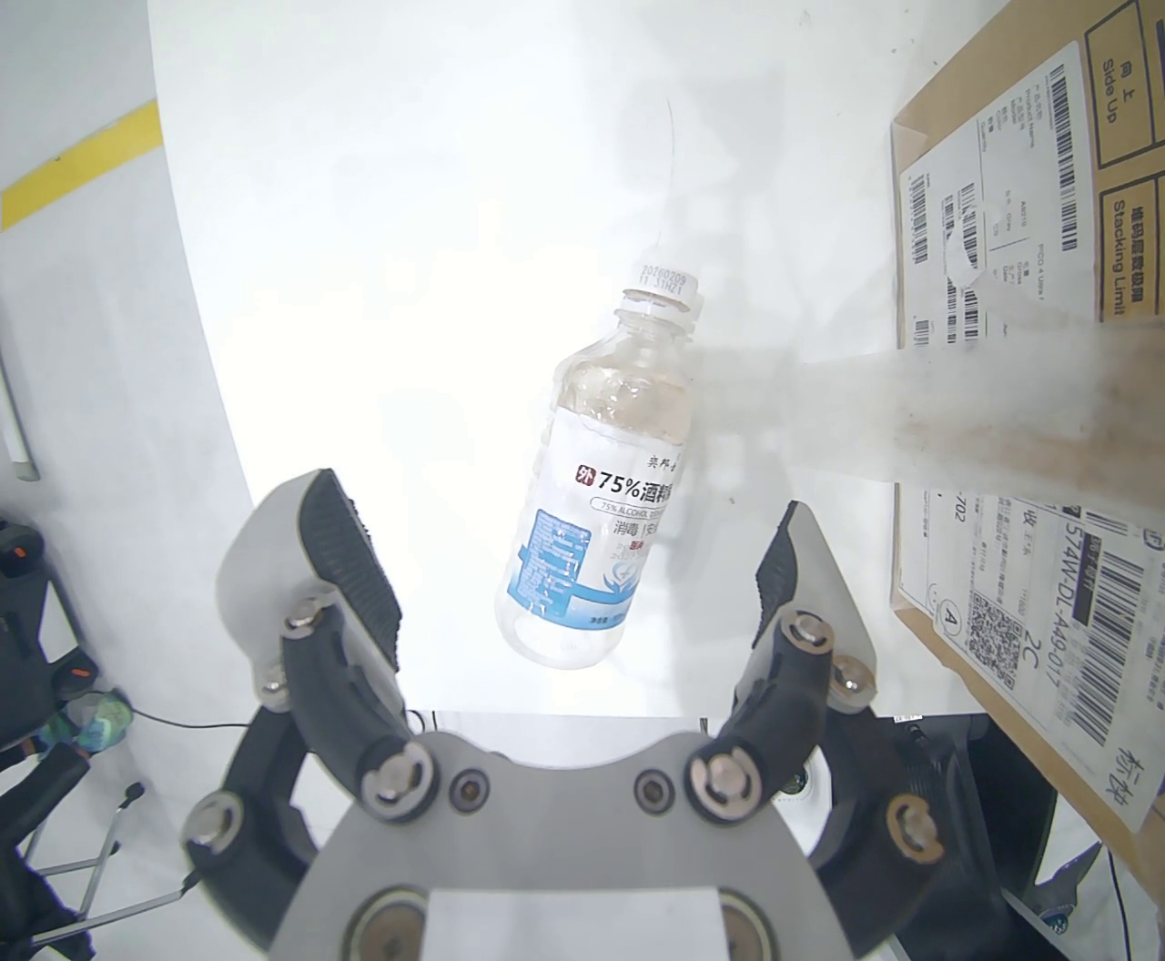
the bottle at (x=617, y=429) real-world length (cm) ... 17.4
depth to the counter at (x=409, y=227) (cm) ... 21.8
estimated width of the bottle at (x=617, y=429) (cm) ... 6.0
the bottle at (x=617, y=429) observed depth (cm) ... 16.6
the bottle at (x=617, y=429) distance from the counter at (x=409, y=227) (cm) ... 15.8
